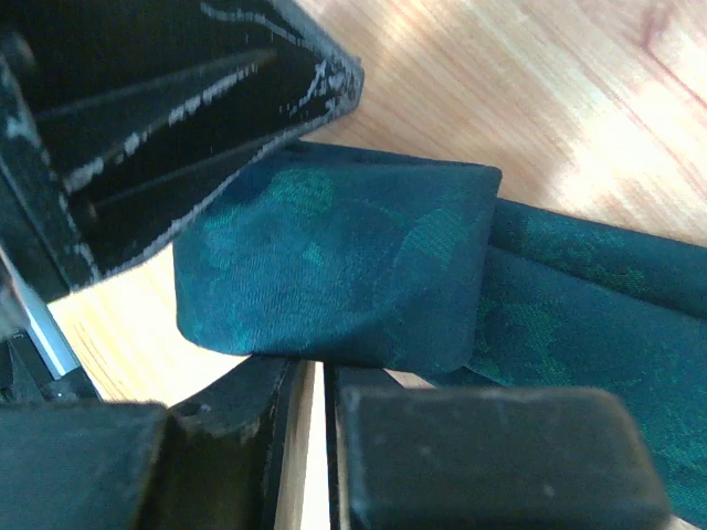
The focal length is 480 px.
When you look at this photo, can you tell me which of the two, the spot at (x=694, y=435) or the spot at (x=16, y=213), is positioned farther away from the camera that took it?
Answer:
spot at (x=694, y=435)
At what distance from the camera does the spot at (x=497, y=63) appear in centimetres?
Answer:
11.4
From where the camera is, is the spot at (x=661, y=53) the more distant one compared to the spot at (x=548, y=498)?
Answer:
Yes.
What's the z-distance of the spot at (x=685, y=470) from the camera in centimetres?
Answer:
10.4
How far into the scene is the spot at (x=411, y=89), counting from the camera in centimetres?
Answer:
12.5
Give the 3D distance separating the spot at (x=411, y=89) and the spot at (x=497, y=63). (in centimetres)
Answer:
2.2
